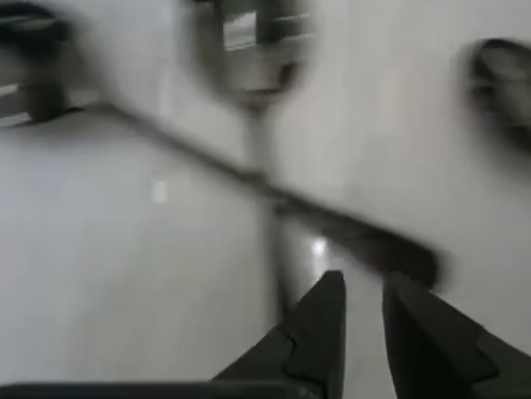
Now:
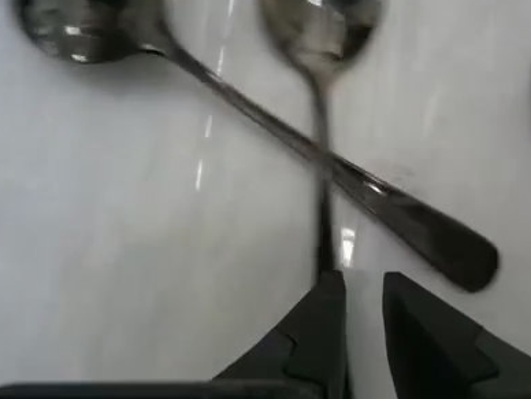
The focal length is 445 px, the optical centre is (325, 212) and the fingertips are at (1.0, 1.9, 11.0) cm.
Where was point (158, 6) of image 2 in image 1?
[80, 60]
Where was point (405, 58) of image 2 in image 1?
[334, 78]
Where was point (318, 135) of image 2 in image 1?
[261, 167]
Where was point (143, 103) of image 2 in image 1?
[82, 150]
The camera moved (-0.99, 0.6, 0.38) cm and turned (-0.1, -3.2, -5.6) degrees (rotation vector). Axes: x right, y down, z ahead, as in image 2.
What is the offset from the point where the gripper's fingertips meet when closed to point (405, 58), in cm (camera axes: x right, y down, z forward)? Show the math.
Match in image 1: (334, 78)
Lens distortion: small
With the camera's turn undone = (334, 78) rotated by (0.1, 3.2, 5.6) degrees = (372, 79)
Parallax in x = 372 - 405 = -33 px
Pixels from centre = 372 - 325 = 47 px
Depth = (focal length · move right - pixels from centre · move ahead) / parallax = (445 · (-0.99) - 47 · 0.38) / (-33) = (-440.55 - 17.86) / (-33) = -458.41 / (-33) = 13.9 cm
Right of the camera = (x - centre x) · depth / focal length = (405 - 325) · 13.9 / 445 = 2.5 cm
Down from the camera = (y - centre y) · depth / focal length = (58 - 212) · 13.9 / 445 = -4.8 cm
Offset = (right, down, depth) - fingertips = (2.5, -4.8, 13.9) - (1.0, 1.9, 11.0) = (1.5, -6.7, 2.9) cm
Is that point where the fingertips would close? no
